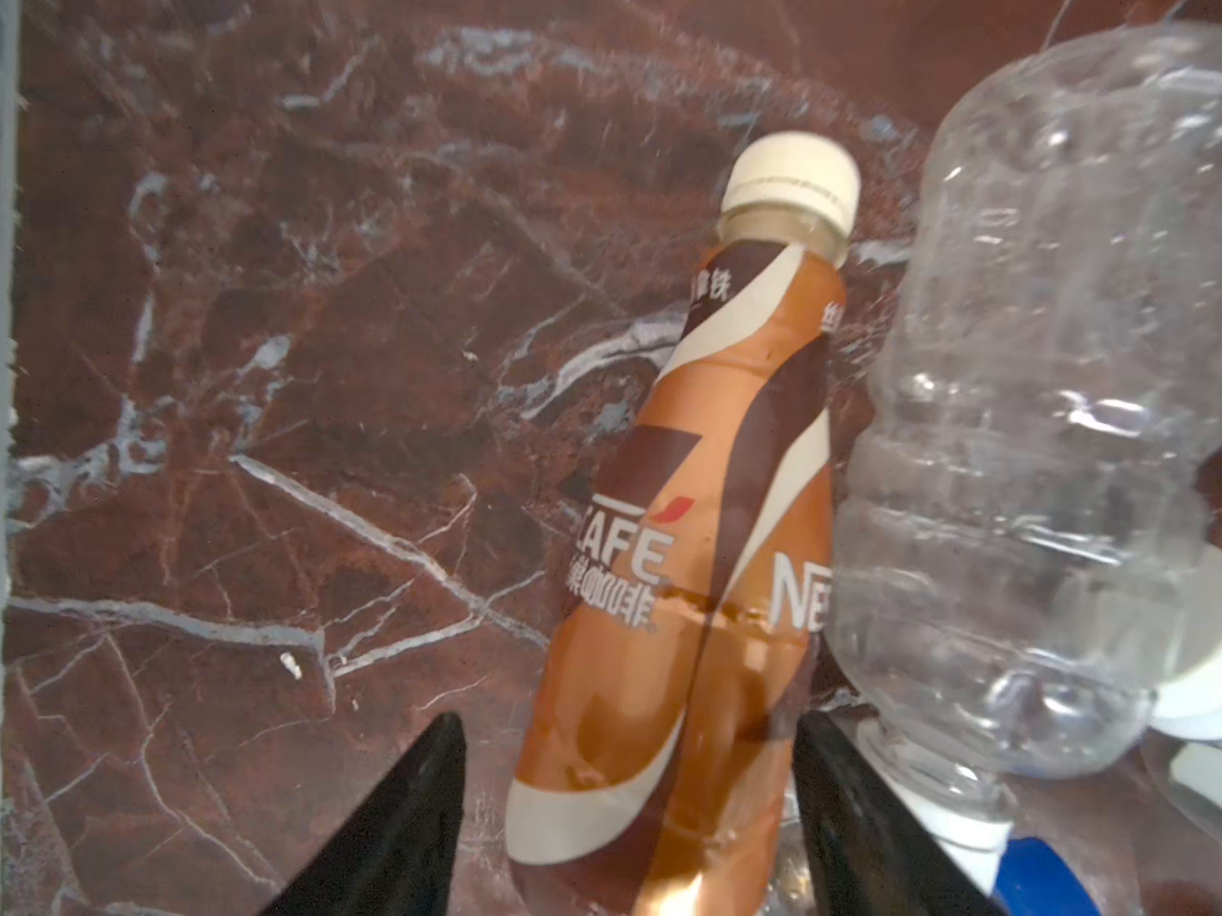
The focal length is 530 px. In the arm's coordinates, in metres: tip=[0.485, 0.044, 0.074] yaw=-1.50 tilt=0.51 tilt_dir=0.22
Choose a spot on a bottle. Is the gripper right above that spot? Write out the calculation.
Bottle: at (646, 793)
Where the gripper would land: (626, 749)
Error right in the image ≈ 0.004 m
Error up in the image ≈ -0.006 m
Image right, in the arm's axes = (cos(yaw), sin(yaw)) = (cos(-1.50), sin(-1.50)) = (0.071, -0.997)
Image up, in the arm's axes = (-sin(yaw), cos(yaw)) = (0.997, 0.071)
Move = error right · image right + error up · image up = 0.004 · (0.071, -0.997) + (-0.006) · (0.997, 0.071) = (-0.006, -0.004) m
Goal = tip + move = (0.485, 0.044) + (-0.006, -0.004) = (0.479, 0.040) m
Distance to move = √((-0.006)² + (-0.004)²) = 0.007 m
Lined up (within 0.02 m)? 0.007 < 0.02, so yes
